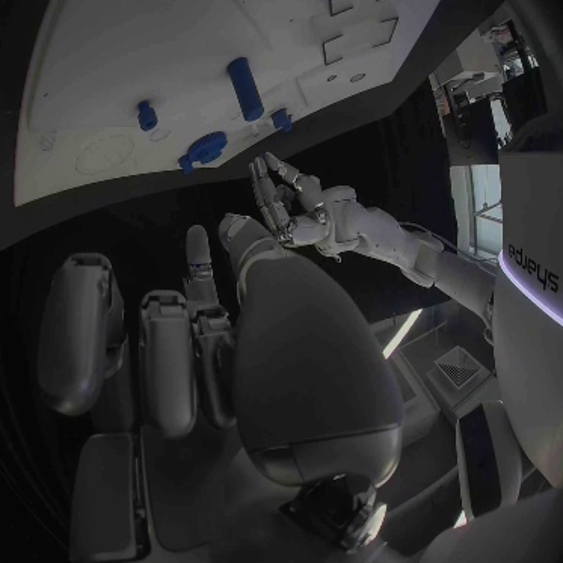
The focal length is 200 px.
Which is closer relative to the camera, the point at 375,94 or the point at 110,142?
the point at 110,142

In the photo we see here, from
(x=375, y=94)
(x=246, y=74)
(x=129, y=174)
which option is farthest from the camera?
(x=375, y=94)

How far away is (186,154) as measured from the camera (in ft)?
0.826

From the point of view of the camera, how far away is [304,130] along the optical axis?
0.441 meters

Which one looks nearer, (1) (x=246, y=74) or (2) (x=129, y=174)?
(1) (x=246, y=74)

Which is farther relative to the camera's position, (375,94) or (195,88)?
(375,94)

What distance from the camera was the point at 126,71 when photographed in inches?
2.50

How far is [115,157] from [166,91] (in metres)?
0.102

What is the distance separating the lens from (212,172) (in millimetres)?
442

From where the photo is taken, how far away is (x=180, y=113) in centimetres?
14.1

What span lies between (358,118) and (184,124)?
20.59 inches

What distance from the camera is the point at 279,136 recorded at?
41.2cm

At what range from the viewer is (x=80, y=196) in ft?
0.540

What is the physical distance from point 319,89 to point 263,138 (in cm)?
16.5

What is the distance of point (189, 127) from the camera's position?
7.15 inches

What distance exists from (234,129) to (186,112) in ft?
0.416

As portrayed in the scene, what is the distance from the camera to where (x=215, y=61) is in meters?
0.098

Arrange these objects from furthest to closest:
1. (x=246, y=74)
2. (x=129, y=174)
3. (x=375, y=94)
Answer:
(x=375, y=94), (x=129, y=174), (x=246, y=74)

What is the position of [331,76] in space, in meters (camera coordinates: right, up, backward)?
(0.070, 0.198, -0.199)

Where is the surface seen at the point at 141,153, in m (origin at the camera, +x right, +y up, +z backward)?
(-0.151, 0.117, -0.172)

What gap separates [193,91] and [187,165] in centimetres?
16.5

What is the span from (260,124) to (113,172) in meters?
0.218

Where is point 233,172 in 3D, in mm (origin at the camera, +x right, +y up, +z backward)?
(-131, 250, -537)
